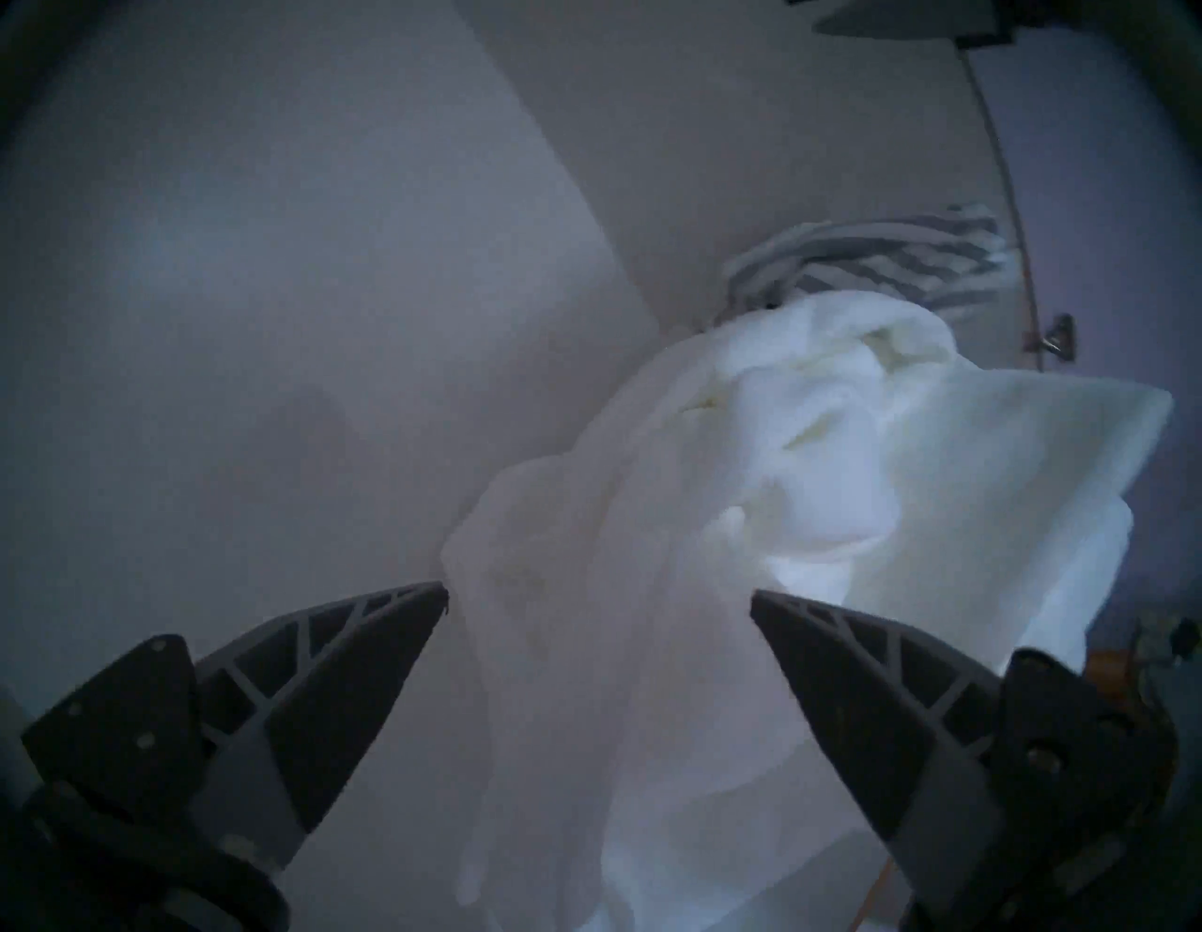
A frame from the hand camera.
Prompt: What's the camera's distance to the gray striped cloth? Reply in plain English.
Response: Approximately 347 mm.

